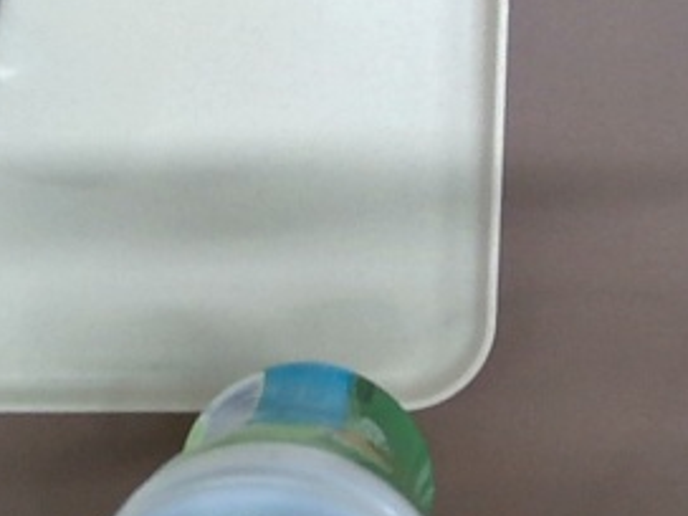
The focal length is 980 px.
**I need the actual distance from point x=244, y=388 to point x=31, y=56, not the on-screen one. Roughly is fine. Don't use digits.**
Eighteen centimetres

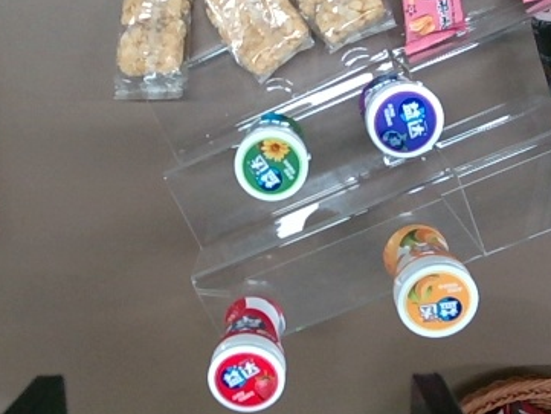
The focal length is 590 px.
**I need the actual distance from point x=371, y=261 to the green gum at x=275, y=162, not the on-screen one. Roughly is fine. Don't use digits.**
Twenty-five centimetres

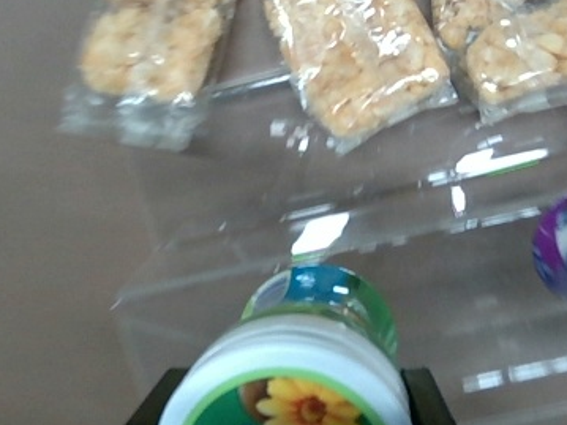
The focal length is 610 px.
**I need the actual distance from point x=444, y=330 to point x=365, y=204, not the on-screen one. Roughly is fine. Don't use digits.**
Nine centimetres

